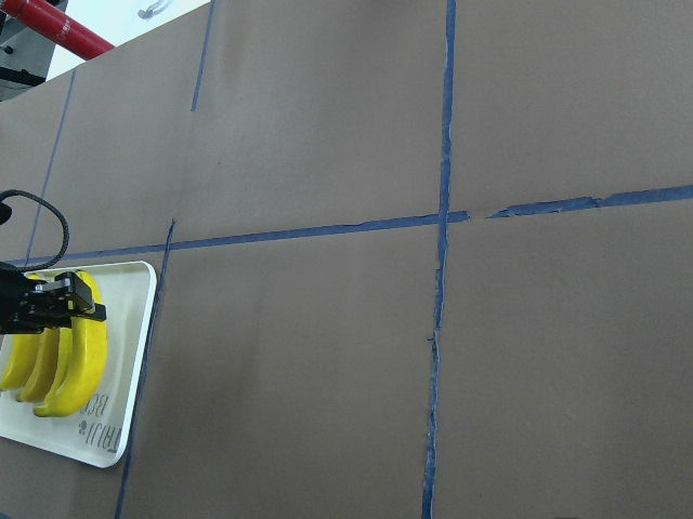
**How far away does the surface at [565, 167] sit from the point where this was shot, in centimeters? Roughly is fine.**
roughly 41 cm

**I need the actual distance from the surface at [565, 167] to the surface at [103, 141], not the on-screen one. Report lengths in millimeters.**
roughly 757 mm

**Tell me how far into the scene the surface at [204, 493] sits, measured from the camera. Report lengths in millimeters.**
roughly 535 mm

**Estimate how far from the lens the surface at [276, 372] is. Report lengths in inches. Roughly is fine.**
roughly 21 in

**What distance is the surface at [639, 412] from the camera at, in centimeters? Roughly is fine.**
roughly 34 cm

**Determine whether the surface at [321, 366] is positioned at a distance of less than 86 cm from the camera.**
yes

